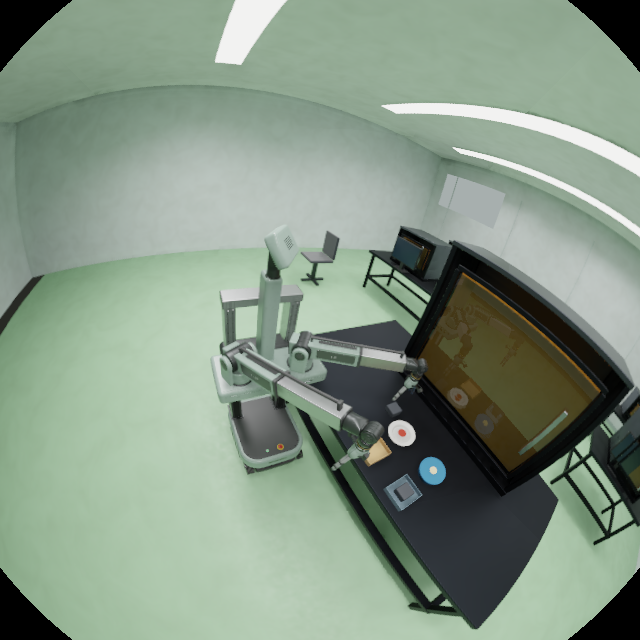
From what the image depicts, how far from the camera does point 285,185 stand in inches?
181.07

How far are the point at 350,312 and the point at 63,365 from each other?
13.263ft

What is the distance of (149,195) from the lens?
11.117 ft

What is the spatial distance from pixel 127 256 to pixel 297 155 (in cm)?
411.1

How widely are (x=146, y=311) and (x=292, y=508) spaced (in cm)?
295.5

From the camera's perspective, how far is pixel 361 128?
14.307ft

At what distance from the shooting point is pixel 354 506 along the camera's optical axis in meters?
1.269

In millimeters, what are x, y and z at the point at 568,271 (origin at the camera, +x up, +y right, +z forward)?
(1088, 5575, 3347)

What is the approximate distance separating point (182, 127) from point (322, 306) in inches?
164.86

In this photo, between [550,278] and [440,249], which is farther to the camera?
[550,278]

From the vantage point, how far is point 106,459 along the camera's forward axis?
3.928ft

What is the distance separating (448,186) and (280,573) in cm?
848.7

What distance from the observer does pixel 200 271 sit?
12.733ft

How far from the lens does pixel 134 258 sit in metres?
3.876

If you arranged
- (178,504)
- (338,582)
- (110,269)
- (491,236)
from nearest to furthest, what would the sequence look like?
(338,582) → (178,504) → (110,269) → (491,236)

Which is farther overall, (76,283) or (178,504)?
(76,283)

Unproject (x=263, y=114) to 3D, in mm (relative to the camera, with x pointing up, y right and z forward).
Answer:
(3943, -1084, 3421)

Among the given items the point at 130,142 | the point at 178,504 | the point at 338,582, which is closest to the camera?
the point at 338,582

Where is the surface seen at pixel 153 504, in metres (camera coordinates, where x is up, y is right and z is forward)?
(-1.328, -1.198, 1.101)

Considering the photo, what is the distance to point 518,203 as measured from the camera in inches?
162.19

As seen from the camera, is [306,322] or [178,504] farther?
[306,322]

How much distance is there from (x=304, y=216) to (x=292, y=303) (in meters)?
4.597

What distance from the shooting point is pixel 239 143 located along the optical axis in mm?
3623
